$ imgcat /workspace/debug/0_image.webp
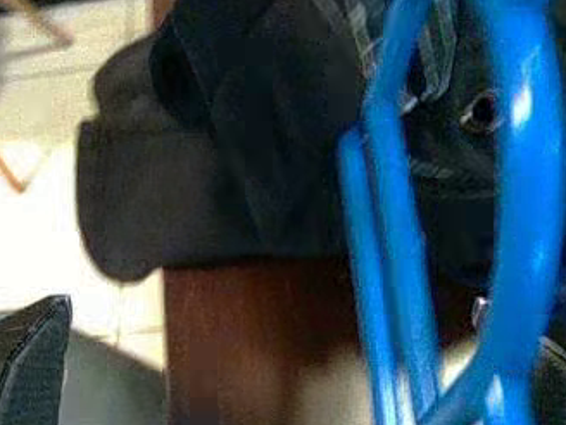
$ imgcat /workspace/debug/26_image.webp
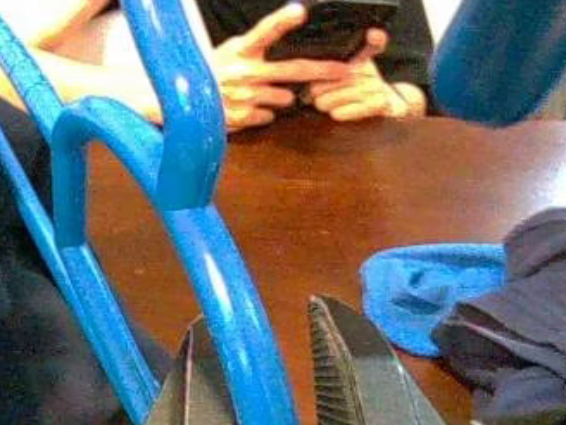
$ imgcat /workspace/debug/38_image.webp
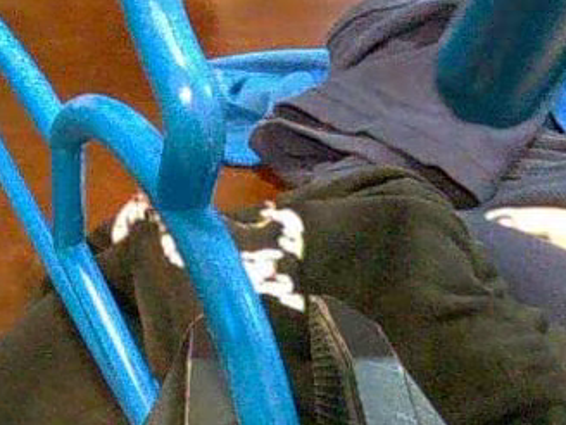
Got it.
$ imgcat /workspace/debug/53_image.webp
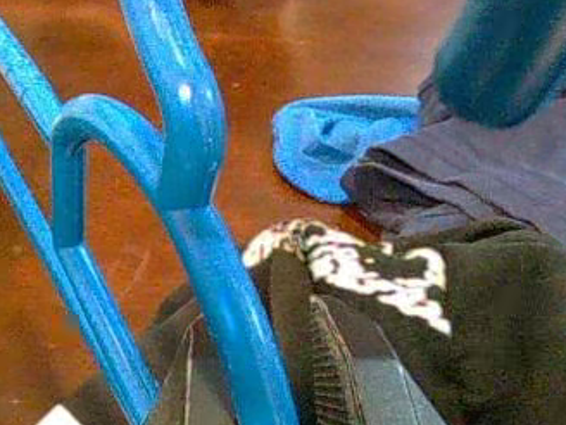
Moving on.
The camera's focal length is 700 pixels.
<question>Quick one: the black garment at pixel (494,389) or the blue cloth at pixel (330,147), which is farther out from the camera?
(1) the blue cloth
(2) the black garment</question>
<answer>(1) the blue cloth</answer>
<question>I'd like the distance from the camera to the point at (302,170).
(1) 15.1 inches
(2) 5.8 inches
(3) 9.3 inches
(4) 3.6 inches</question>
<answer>(1) 15.1 inches</answer>
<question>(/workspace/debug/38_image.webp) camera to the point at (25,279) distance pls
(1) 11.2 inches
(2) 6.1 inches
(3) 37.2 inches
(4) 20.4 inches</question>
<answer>(1) 11.2 inches</answer>
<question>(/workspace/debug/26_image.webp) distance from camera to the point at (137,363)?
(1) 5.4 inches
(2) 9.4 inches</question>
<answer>(1) 5.4 inches</answer>
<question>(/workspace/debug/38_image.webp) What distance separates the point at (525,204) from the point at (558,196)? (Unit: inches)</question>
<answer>0.4 inches</answer>
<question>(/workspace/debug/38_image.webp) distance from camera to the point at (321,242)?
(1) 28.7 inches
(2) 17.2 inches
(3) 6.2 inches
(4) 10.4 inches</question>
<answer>(3) 6.2 inches</answer>
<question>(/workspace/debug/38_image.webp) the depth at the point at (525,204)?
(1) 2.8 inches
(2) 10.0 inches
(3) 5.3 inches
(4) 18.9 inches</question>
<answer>(2) 10.0 inches</answer>
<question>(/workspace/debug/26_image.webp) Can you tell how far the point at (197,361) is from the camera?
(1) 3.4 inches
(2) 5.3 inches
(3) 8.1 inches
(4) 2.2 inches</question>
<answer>(1) 3.4 inches</answer>
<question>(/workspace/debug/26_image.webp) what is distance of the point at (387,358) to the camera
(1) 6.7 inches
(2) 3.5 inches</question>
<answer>(2) 3.5 inches</answer>
